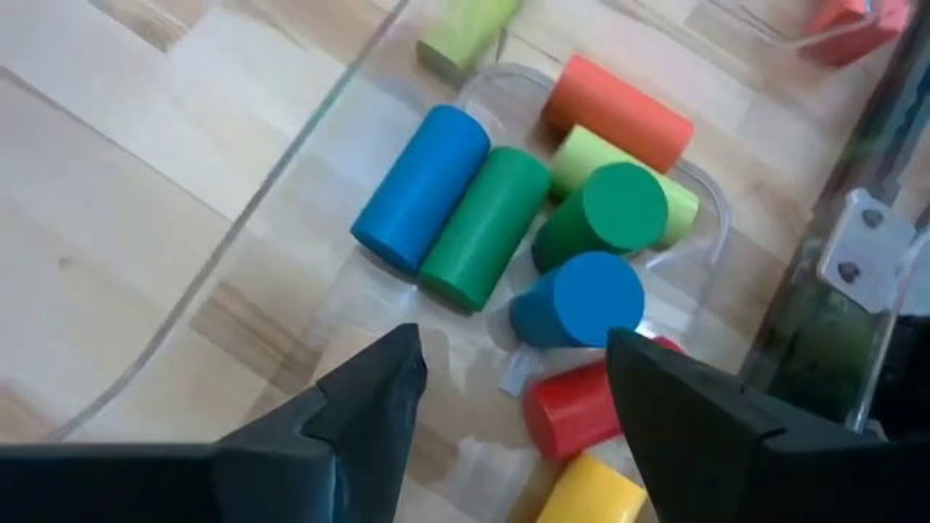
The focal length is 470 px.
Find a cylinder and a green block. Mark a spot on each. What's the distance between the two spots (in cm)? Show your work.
Cylinder: pixel (417, 193), depth ≈ 17.9 cm
Green block: pixel (586, 151), depth ≈ 19.0 cm
Gap in the image plane ≈ 6.9 cm
Depth gap = 19.0 - 17.9 = 1.1 cm
Straight-line distance = √(gap in the image plane² + depth gap²) = √(6.9² + 1.1²) = 7.0 cm
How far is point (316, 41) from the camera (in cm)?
21.8
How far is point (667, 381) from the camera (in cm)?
7.9
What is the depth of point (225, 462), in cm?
3.6
